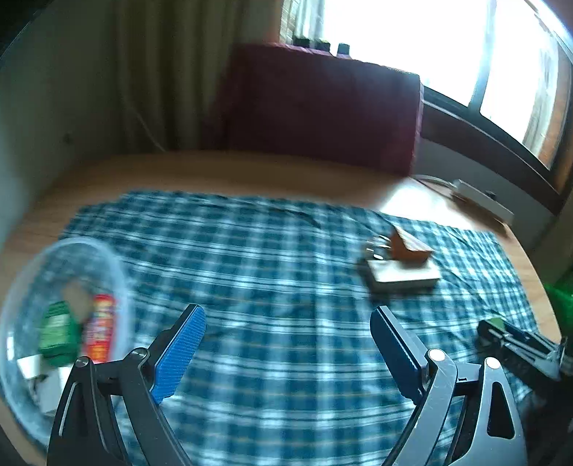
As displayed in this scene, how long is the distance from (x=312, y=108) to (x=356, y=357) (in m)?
0.436

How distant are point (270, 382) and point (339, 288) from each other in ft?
0.355

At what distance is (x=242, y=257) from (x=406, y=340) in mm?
181

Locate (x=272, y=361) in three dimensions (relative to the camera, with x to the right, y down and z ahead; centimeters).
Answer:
(-1.0, 9.8, 15.1)

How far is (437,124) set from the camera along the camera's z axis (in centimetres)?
49.4

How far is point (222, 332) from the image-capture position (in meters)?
0.165

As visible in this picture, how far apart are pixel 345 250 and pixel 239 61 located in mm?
466

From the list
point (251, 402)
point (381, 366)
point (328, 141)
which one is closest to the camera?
point (251, 402)

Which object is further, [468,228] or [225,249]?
[468,228]

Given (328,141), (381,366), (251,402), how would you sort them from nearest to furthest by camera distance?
(251,402) < (381,366) < (328,141)

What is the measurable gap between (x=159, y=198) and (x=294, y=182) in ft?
0.697

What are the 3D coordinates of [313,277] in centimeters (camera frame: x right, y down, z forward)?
(2.7, 4.3, 21.3)

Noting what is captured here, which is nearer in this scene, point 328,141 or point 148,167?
point 148,167

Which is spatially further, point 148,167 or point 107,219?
point 148,167

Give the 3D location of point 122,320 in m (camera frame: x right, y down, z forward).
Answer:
(-0.124, 0.064, 0.125)

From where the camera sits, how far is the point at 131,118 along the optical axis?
49.2 cm

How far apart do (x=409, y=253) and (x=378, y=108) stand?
1.046 ft

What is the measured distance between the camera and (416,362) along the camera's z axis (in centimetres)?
5.9

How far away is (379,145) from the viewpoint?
0.412 metres

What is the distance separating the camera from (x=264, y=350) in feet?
0.517

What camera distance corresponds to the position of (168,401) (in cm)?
11.4

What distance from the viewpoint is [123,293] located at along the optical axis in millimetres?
142

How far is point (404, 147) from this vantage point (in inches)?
15.83
